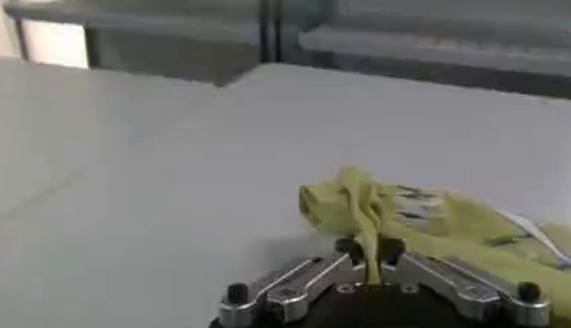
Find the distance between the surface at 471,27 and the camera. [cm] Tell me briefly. Its depth is about 123.5 cm.
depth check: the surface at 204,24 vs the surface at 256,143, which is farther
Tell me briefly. The surface at 204,24 lies farther out.
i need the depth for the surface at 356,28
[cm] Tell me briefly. It's about 123.4 cm away.
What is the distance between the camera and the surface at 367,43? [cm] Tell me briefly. I'd say 111.1 cm.
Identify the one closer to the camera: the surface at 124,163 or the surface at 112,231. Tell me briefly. The surface at 112,231 is closer to the camera.
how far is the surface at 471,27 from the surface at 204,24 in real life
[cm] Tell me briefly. Roughly 78.0 cm in a straight line.
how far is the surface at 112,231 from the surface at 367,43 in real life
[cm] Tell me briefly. Around 93.5 cm, point to point.
